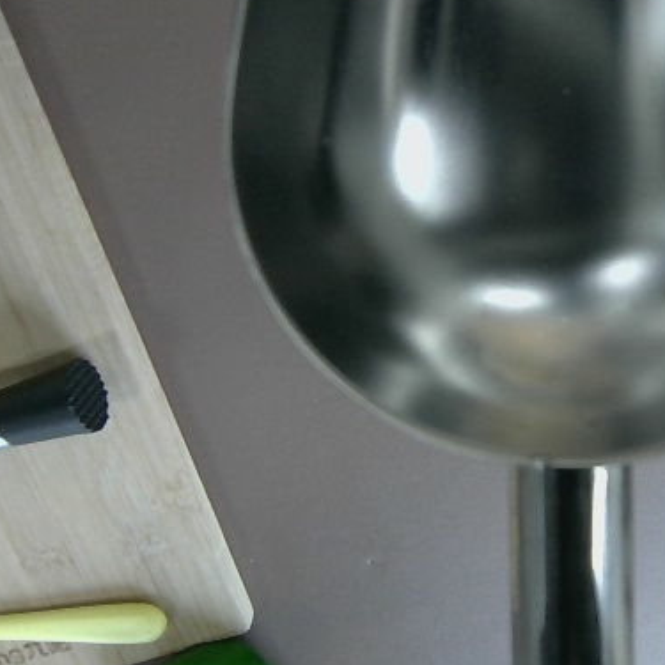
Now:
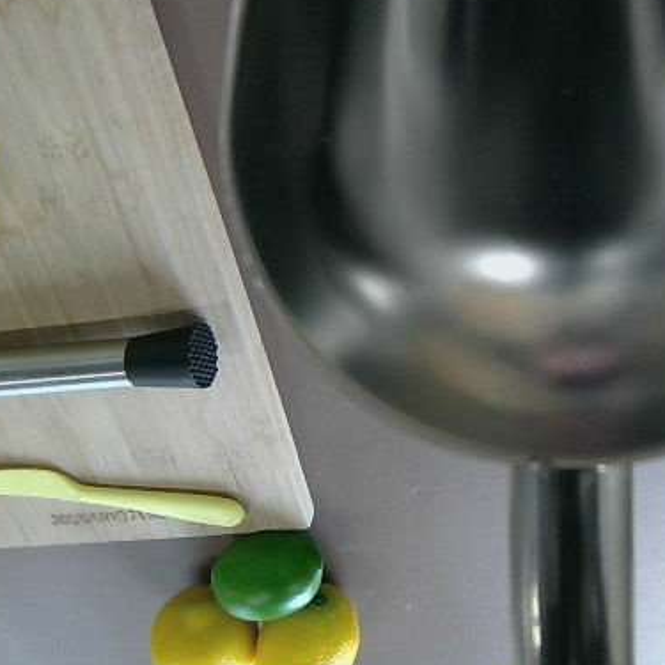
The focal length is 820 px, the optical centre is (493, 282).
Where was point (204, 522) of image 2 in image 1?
[119, 641]
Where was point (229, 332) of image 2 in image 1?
[119, 371]
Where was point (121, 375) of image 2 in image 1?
out of view
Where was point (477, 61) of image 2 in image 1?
moved
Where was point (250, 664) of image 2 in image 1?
out of view
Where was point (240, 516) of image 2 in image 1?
[161, 625]
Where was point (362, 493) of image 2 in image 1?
[308, 577]
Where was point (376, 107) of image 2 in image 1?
moved
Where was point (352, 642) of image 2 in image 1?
out of view
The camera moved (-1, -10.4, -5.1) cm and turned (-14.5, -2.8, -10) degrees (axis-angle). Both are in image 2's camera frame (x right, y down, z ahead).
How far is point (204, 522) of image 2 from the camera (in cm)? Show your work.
In image 1: (119, 641)
Lens distortion: small
With the camera's turn undone = (119, 641) rotated by (14.5, 2.8, 10) degrees = (154, 351)
Shift in y = 351 - 522 = -171 px
Pixels from centre = 351 - 282 = 69 px
Depth = (focal length * move down - pixels from centre * move ahead) / shift = (820 * (-10.4) - 69 * (-5.1)) / (-171) = (-8528 - (-351.9)) / (-171) = -8176.1 / (-171) = 47.8 cm
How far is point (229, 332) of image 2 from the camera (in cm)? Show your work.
In image 1: (119, 371)
Lens distortion: small
With the camera's turn undone = (119, 371) rotated by (14.5, 2.8, 10) degrees = (170, 101)
Shift in y = 101 - 332 = -231 px
Pixels from centre = 101 - 282 = -181 px
Depth = (focal length * move down - pixels from centre * move ahead) / shift = (820 * (-10.4) - (-181) * (-5.1)) / (-231) = (-8528 - 923.1) / (-231) = -9451.1 / (-231) = 40.9 cm
